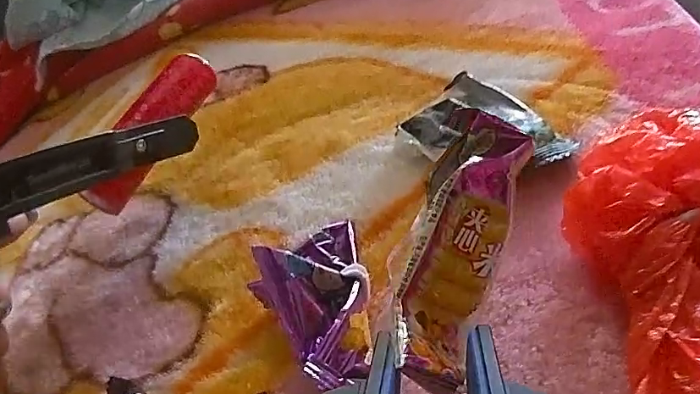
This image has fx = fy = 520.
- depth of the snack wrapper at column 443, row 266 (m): 0.13
